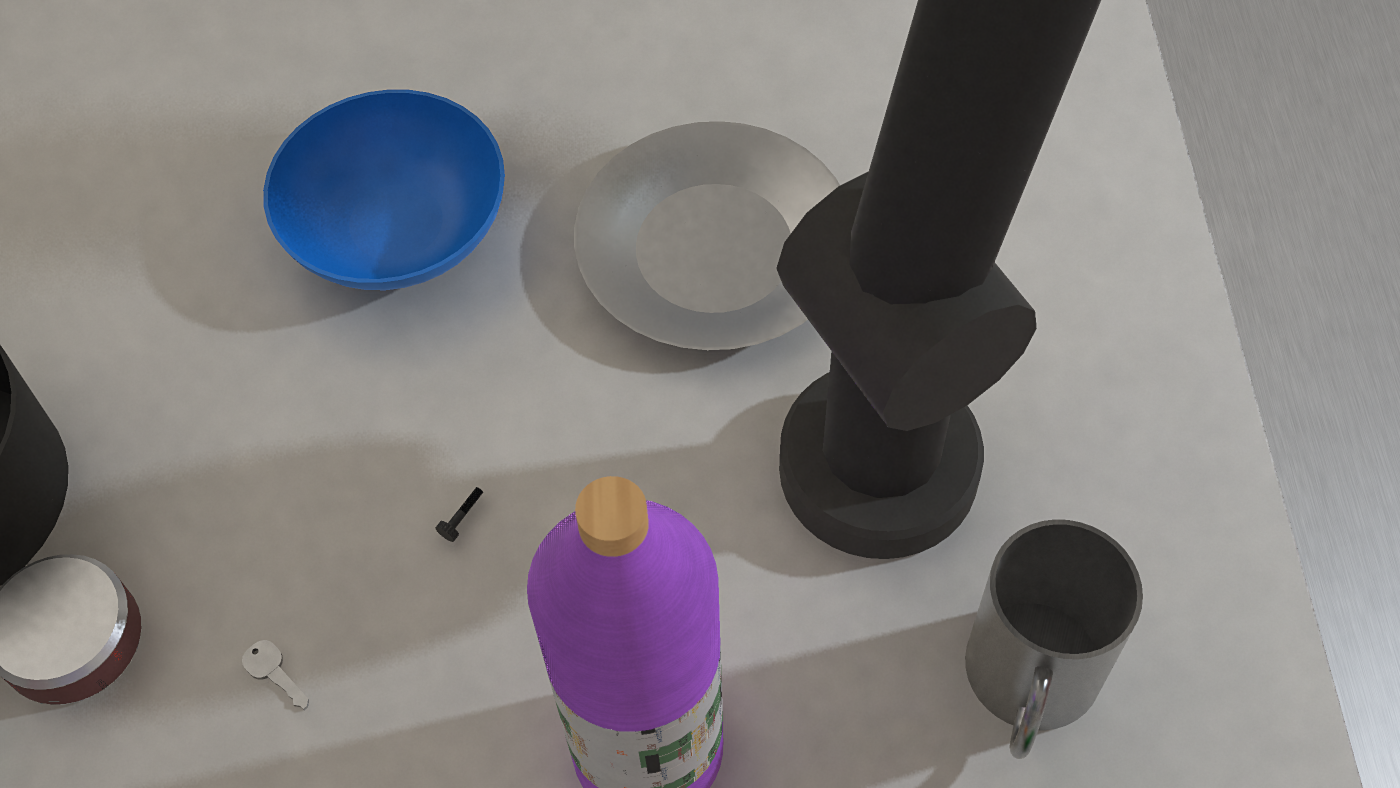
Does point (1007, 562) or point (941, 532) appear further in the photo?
point (941, 532)

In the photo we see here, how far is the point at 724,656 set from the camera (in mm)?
989

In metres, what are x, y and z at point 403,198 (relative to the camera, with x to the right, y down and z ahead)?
(-0.207, -0.137, 1.160)

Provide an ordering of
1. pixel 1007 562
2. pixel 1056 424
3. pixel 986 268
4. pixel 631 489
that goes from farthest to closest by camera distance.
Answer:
pixel 1056 424 > pixel 1007 562 > pixel 986 268 > pixel 631 489

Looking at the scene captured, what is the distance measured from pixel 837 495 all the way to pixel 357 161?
1.401 feet

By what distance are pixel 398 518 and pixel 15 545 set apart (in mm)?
230

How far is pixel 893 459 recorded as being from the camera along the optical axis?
3.145ft

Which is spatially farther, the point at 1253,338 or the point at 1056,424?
the point at 1253,338

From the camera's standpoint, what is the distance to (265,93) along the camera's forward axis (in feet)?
3.990

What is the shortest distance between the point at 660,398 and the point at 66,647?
389 mm

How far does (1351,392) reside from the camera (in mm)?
1833

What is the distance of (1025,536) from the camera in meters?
0.906

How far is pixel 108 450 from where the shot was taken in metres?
1.069

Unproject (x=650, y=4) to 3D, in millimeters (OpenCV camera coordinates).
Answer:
(-37, -294, 1252)

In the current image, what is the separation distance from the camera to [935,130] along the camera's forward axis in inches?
28.85

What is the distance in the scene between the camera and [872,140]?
3.878 feet

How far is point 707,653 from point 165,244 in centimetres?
57.3
